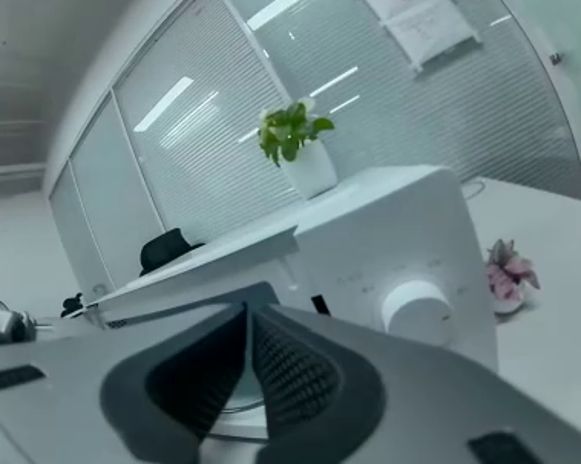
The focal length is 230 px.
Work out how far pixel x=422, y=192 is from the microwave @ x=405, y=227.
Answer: 2 centimeters
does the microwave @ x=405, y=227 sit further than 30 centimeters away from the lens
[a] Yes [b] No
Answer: b
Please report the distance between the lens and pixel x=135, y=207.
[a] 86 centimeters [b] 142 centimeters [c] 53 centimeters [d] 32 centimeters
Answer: b
